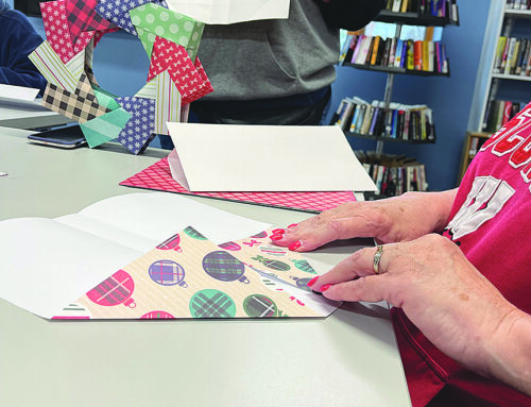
### Please, the length of the pink patterned paper near (273, 200)?
[A] 457 millimetres
[B] 299 millimetres
B

### Next: the green patterned paper near (166, 28) or the craft paper scrap near (203, 284), which is closer to the camera?
[A] the craft paper scrap
[B] the green patterned paper
A

### Estimate, in the real 3D scene, the distance from the green patterned paper near (166, 28) to the craft paper scrap near (203, 284).
[A] 1031 millimetres
[B] 482 millimetres
B

